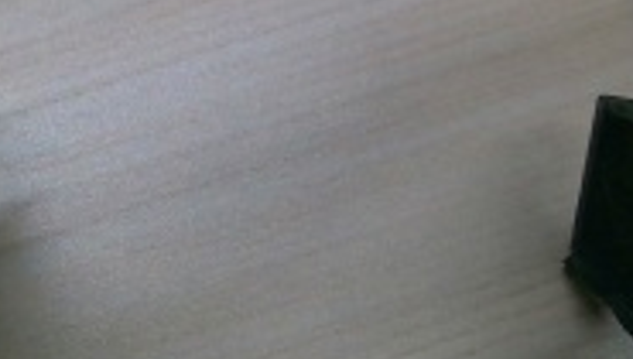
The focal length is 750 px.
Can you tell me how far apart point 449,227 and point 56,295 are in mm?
55

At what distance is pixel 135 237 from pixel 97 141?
16 mm

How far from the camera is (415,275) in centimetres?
10.6

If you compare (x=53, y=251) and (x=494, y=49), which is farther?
(x=494, y=49)

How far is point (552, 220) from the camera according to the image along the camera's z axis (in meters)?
0.112

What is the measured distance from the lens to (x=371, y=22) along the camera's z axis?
0.121 metres

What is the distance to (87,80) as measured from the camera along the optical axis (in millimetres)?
111

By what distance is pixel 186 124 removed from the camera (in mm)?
110

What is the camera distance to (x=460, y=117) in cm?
11.7

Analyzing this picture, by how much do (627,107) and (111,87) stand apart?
0.231 feet

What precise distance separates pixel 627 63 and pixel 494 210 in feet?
0.116

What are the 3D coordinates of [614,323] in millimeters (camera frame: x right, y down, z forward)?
(39, 19, 108)

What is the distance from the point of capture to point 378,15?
0.122 metres

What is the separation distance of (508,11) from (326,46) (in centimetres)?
3.1

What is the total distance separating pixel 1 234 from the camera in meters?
0.100

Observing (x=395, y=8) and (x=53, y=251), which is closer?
(x=53, y=251)

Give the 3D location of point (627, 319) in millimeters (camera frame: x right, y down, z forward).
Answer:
(34, 15, 91)

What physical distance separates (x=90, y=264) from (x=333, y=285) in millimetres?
33

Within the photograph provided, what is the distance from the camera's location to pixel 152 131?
0.358ft

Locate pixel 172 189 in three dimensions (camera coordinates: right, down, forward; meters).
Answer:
(-0.021, 0.001, 0.106)
